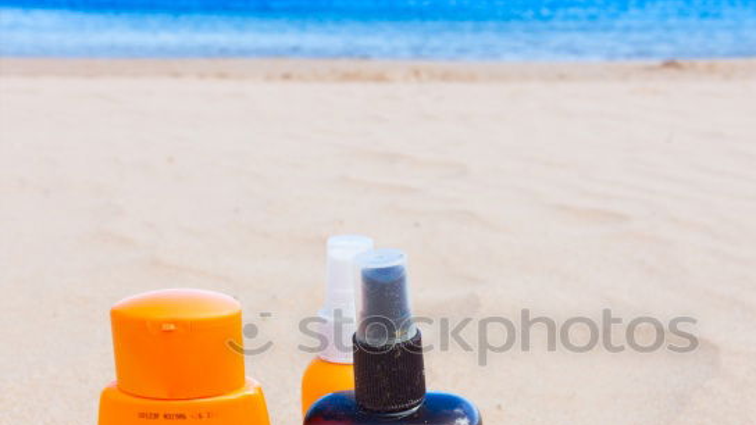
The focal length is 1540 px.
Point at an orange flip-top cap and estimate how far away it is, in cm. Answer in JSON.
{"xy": [178, 345], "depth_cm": 59.6}
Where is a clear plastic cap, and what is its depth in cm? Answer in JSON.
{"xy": [341, 296], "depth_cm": 64.2}
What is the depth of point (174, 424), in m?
0.609
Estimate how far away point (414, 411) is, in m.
0.612
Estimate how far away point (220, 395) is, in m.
0.613
